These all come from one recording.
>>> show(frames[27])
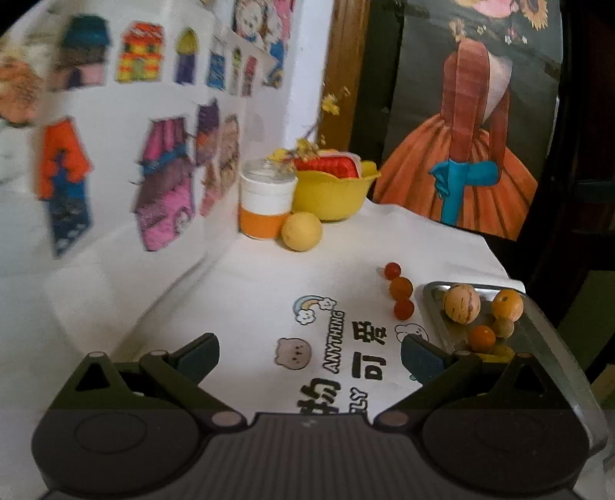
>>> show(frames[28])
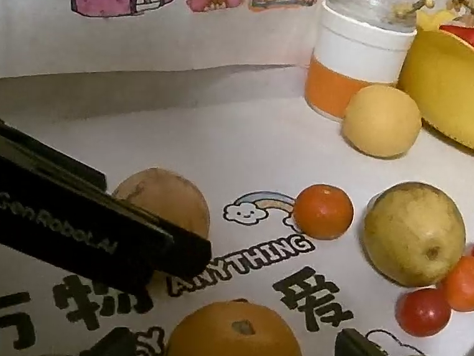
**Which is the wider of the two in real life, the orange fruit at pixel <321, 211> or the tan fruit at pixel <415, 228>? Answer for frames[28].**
tan fruit

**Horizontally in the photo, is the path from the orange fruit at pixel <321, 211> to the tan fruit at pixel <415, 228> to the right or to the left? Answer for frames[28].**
right

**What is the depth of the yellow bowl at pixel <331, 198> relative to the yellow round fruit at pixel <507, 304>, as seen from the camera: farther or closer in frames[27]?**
farther

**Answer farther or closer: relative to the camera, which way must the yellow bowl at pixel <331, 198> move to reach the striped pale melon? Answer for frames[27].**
closer

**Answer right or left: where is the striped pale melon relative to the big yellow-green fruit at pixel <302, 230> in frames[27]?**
right

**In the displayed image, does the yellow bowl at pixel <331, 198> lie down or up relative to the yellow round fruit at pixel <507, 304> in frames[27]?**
up

